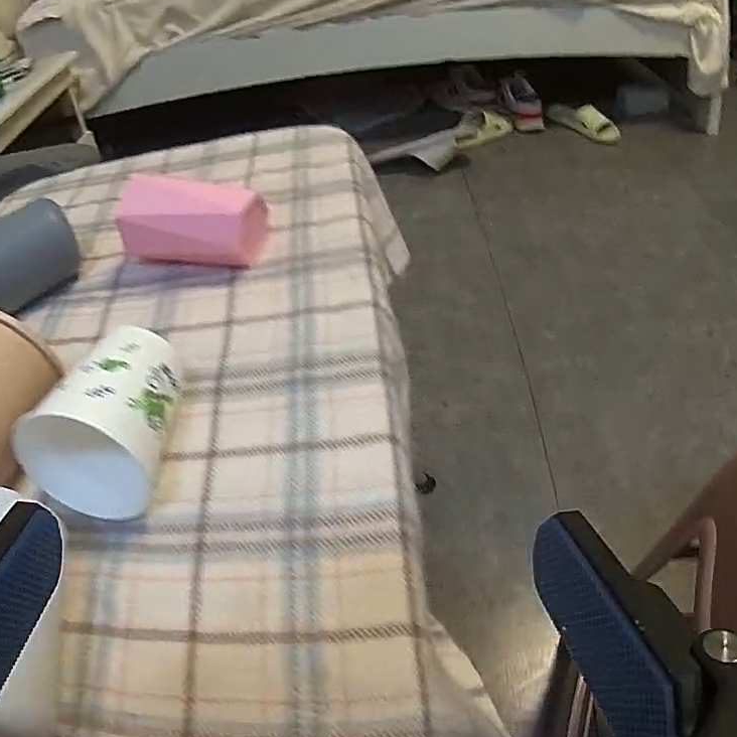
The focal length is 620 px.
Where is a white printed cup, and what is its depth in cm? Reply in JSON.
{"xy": [100, 428], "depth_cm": 25.2}
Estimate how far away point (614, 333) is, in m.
1.00
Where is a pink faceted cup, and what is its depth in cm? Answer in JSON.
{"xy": [192, 222], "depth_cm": 41.2}
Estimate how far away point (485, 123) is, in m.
1.60
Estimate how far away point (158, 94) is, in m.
1.55
